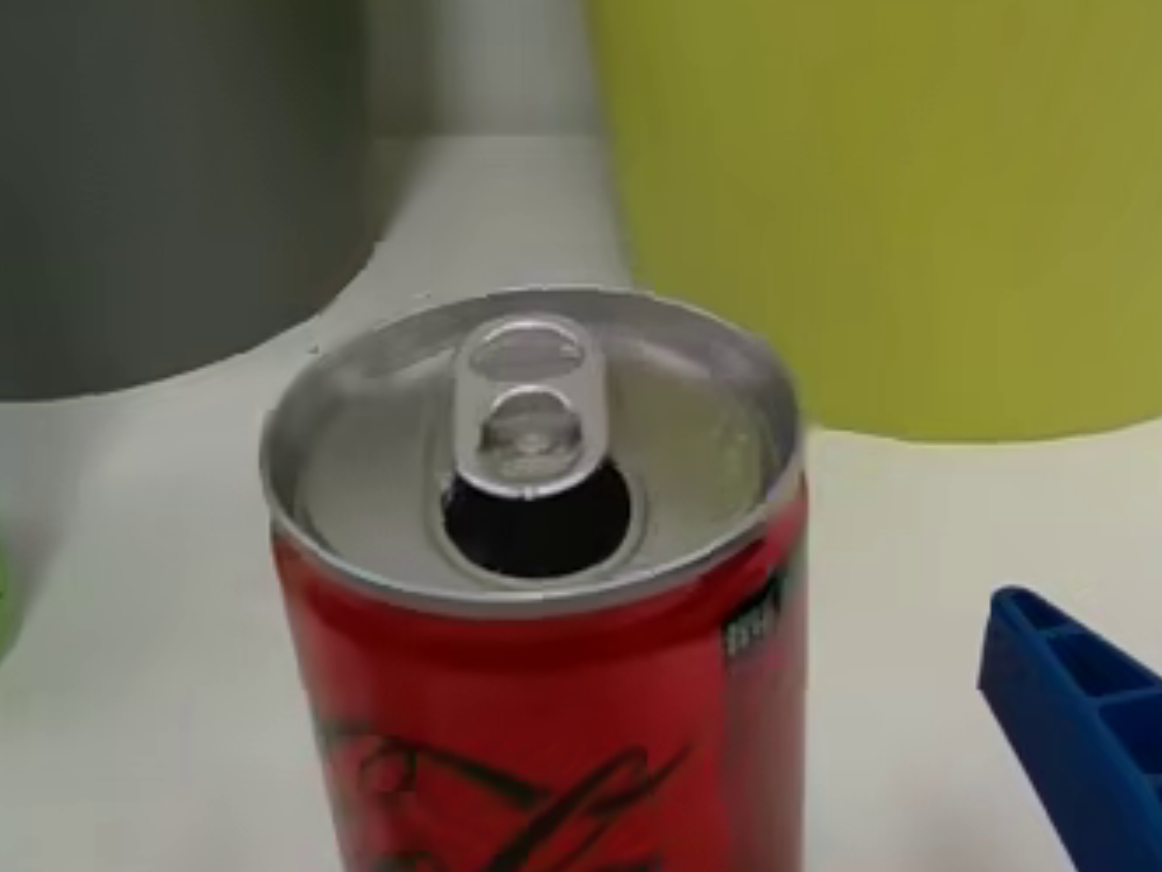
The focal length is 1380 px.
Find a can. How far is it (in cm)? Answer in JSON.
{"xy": [554, 628], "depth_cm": 11.2}
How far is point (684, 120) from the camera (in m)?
0.295
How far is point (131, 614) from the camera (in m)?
0.275
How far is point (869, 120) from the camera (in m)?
0.269
